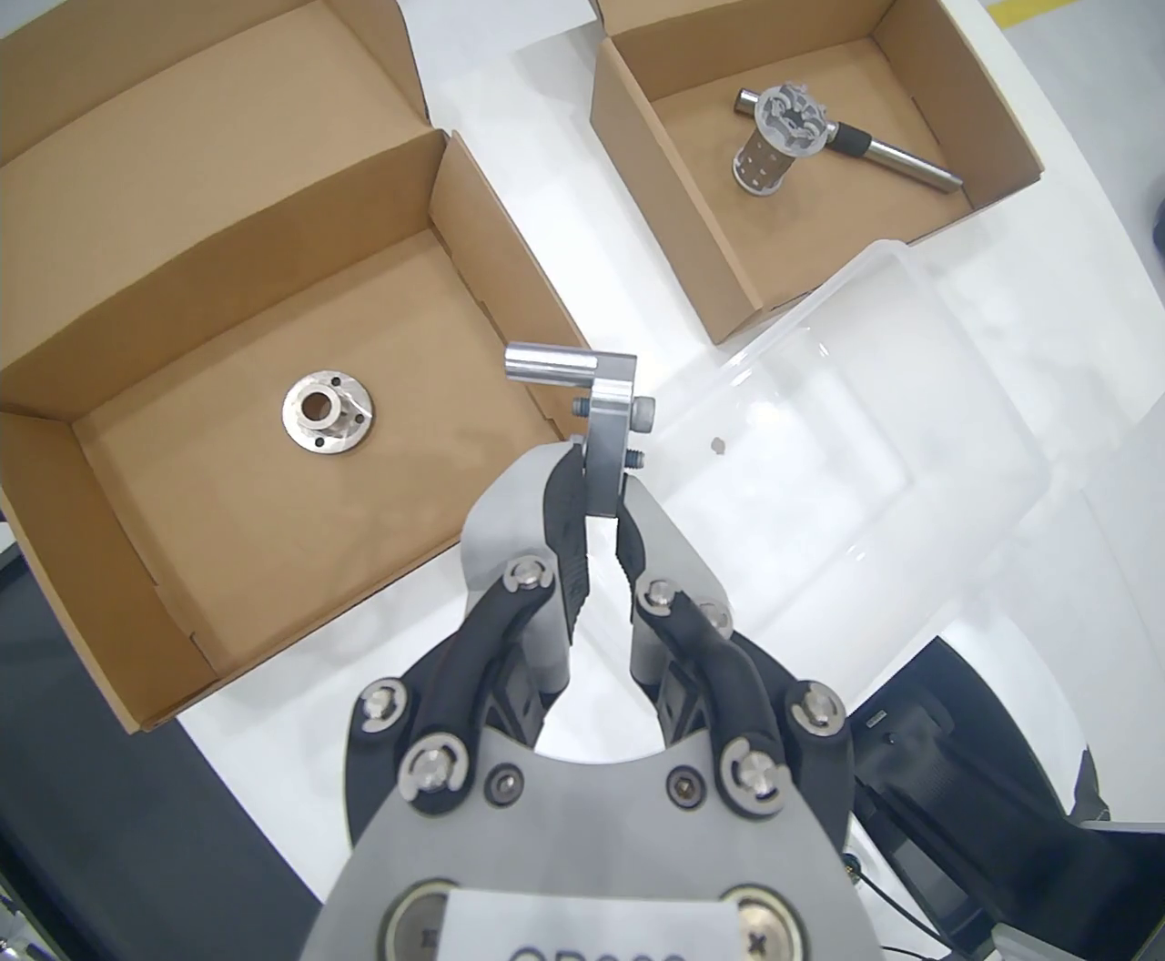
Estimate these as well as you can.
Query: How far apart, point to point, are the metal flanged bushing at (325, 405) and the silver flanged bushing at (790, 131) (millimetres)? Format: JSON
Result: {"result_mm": 380}
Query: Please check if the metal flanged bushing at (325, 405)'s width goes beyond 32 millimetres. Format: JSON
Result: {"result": true}
